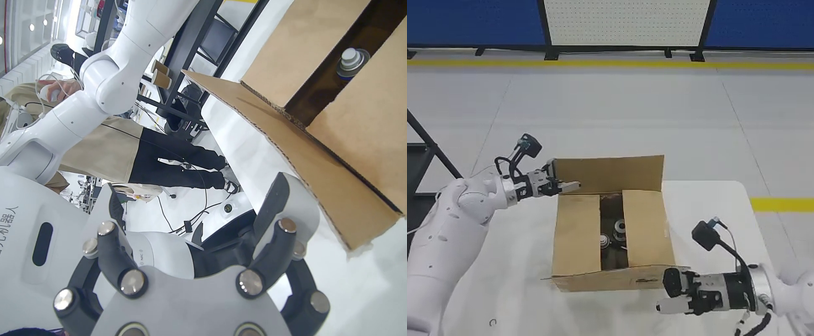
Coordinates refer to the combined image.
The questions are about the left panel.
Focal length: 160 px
the depth at the spray can near (351, 61)?
20.2 cm
Estimate how far the spray can near (351, 61) lies from point (335, 305) in the physical scene.
39.4 cm
Depth of point (274, 52) from the viewer?
25.7 cm
what is distance of point (160, 89) to the camera
95.1 cm
what depth is point (335, 305) at
26.1 cm
Find the depth of point (61, 220).
27.2 cm
Point (274, 52) and point (80, 219): distance?
48.4 cm
